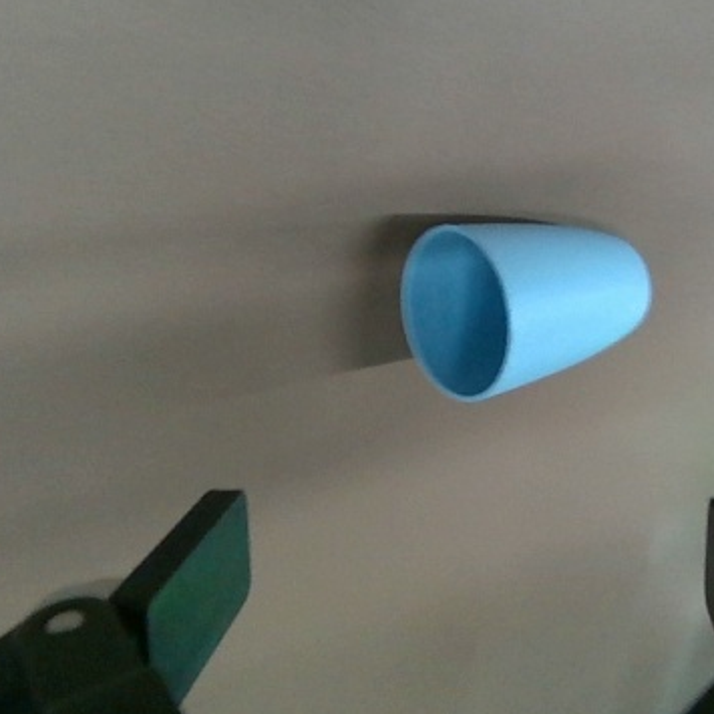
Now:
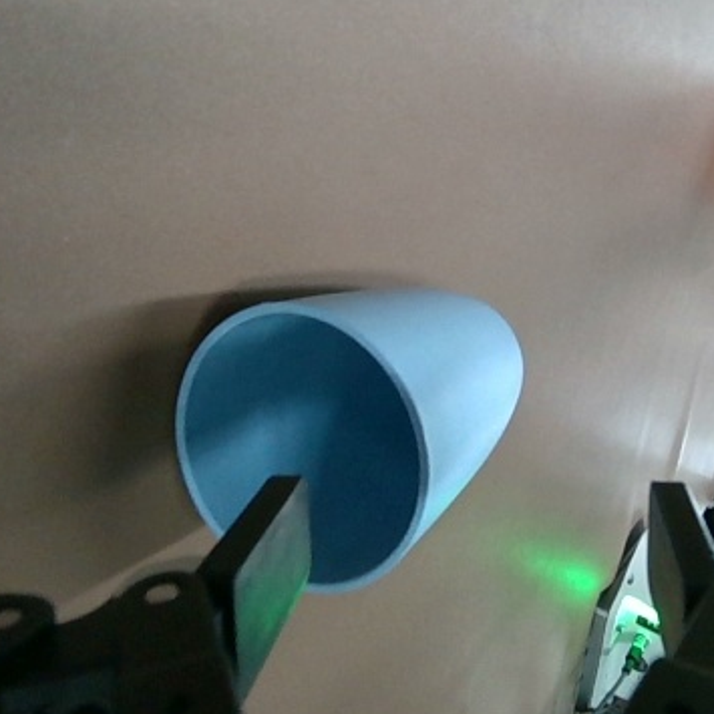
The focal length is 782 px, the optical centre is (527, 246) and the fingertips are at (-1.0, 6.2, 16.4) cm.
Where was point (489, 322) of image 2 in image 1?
[621, 259]
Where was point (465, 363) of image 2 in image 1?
[567, 283]
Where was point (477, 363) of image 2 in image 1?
[580, 285]
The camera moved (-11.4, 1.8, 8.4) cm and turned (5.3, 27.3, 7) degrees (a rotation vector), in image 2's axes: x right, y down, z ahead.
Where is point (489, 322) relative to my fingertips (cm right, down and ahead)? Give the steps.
Same point in image 1: (621, 259)
Lens distortion: small
Without the rotation = (621, 259) rotated by (-5.3, -27.3, -7) degrees = (241, 348)
Shift in x = 241 - 489 = -248 px
Pixels from centre = 241 - 527 = -286 px
Depth = (focal length · move right - pixels from centre · move ahead) / shift = (782 · (-11.4) - (-286) · 8.4) / (-248) = (-8914.8 - (-2402.4)) / (-248) = -6512.4 / (-248) = 26.3 cm
Right of the camera = (x - centre x) · depth / focal length = (489 - 527) · 26.3 / 782 = -1.3 cm
Down from the camera = (y - centre y) · depth / focal length = (322 - 246) · 26.3 / 782 = 2.6 cm
Offset = (right, down, depth) - fingertips = (-1.3, 2.6, 26.3) - (-1.0, 6.2, 16.4) = (-0.3, -3.6, 9.9) cm
Would closing now pinch that exact spot? no
